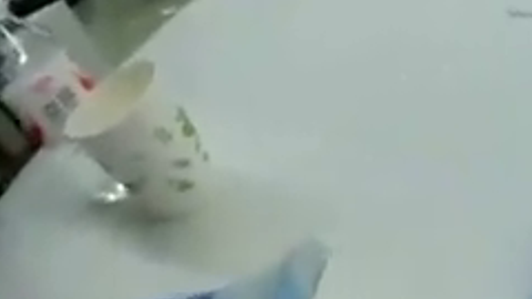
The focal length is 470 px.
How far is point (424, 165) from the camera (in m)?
0.227
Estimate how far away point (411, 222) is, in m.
0.207
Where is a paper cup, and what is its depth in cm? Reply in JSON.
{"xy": [140, 136], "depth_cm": 24.2}
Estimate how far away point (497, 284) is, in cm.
16.7
